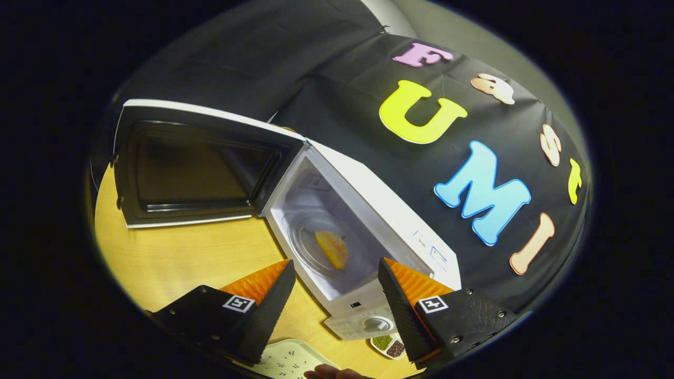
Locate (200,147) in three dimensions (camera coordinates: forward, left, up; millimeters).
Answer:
(162, 184, 70)

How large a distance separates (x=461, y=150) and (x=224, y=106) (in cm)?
116.1

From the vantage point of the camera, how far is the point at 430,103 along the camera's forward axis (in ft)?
1.632

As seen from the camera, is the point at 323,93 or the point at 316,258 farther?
the point at 323,93

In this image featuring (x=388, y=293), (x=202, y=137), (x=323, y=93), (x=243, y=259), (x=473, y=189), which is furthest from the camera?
(x=323, y=93)

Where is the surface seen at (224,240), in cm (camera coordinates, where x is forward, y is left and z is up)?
(26.9, 22.7, -10.7)

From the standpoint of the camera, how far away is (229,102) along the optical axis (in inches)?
26.12

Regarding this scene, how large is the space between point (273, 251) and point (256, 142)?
0.255 m

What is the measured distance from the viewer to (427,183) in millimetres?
522

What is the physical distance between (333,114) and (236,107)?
0.542m

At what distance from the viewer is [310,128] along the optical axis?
0.709 meters

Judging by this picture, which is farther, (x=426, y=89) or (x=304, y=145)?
(x=426, y=89)

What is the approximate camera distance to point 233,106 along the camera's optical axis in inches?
26.45

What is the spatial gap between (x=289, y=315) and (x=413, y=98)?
0.836 meters

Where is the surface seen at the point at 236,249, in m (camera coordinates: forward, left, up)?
(0.274, 0.202, -0.125)

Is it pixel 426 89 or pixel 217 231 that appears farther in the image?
pixel 426 89

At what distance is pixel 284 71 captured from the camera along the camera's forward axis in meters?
0.638

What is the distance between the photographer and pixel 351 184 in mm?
252

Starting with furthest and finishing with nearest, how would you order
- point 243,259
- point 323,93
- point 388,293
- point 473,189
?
point 323,93
point 473,189
point 243,259
point 388,293

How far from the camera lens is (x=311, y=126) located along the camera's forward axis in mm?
707

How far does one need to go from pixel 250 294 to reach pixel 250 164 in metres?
0.250

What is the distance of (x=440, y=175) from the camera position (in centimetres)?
50.1

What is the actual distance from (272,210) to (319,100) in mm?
630
